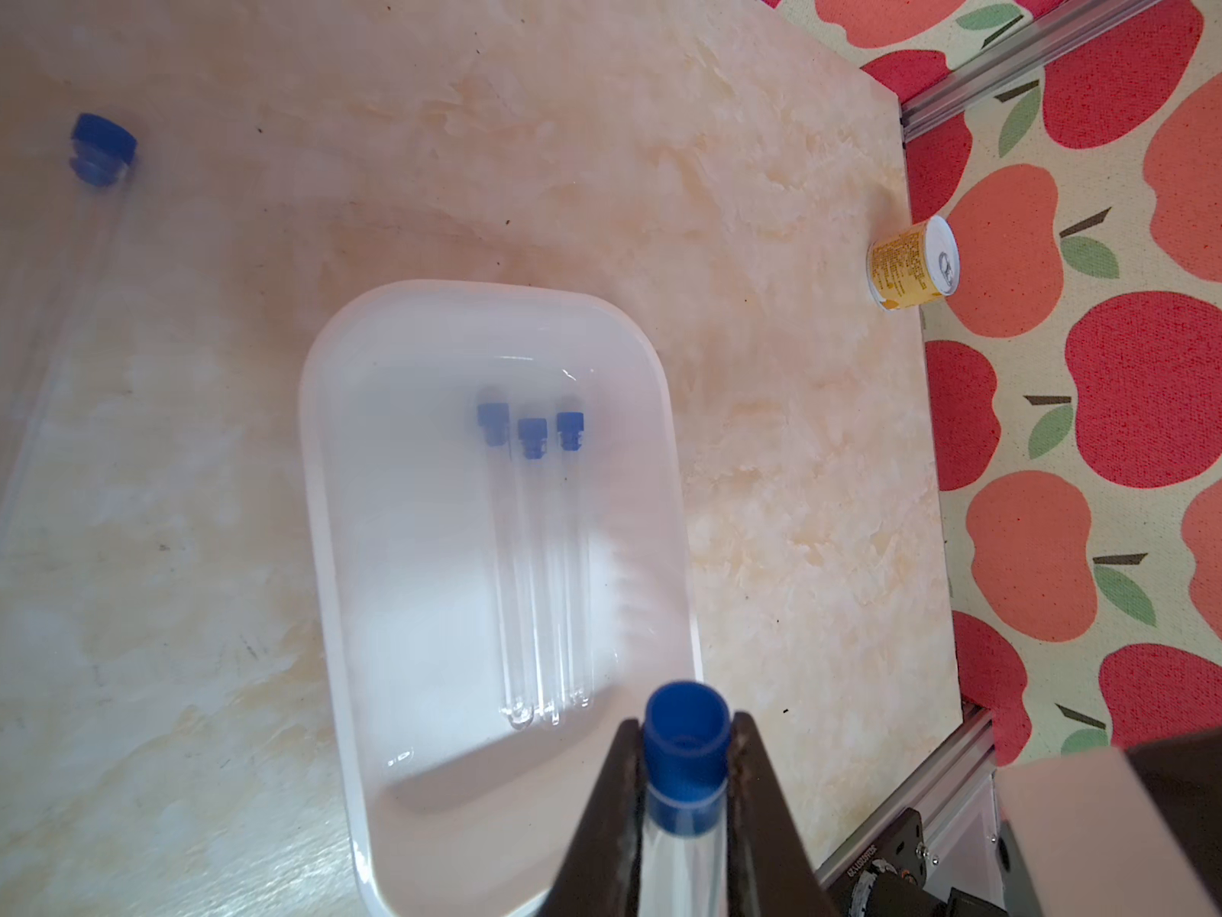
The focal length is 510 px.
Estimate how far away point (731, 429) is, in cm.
40.0
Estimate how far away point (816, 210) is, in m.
0.49
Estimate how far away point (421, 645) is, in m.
0.25
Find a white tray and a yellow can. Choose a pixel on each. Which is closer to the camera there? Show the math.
White tray: at (467, 794), depth ≈ 25.7 cm
Yellow can: at (915, 259), depth ≈ 50.9 cm
Depths: 25.7 < 50.9
Closer: white tray
